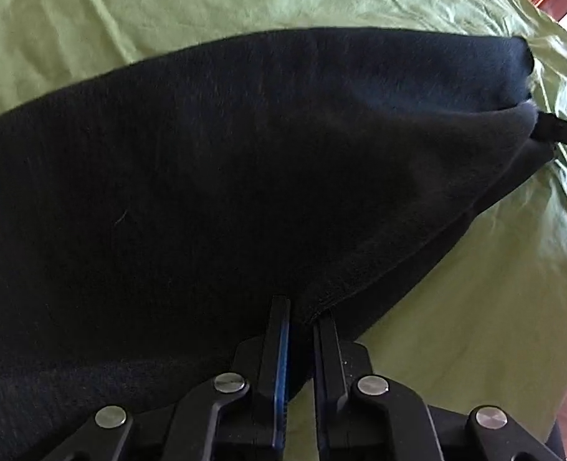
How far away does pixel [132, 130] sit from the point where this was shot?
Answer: 12.4 centimetres
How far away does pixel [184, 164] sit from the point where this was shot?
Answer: 12.8 centimetres
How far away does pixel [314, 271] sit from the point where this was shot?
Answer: 13.5 centimetres
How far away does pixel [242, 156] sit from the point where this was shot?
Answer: 13.7 centimetres
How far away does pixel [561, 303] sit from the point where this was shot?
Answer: 19.8 centimetres
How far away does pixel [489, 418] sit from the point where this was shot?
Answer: 6.3 centimetres
